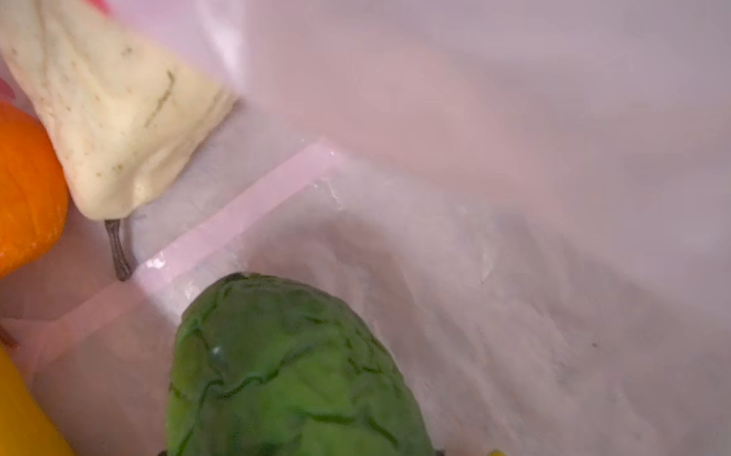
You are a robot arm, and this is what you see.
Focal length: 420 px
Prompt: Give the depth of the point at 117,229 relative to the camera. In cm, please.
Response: Approx. 12.3 centimeters.

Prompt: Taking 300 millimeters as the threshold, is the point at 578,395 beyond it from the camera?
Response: No.

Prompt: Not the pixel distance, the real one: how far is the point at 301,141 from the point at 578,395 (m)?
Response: Approx. 0.111 meters.

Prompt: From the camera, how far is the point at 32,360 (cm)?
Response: Approx. 11.9 centimeters.

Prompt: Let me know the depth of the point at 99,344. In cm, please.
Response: Approx. 12.1 centimeters.

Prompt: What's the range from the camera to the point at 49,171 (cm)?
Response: Approx. 10.0 centimeters.

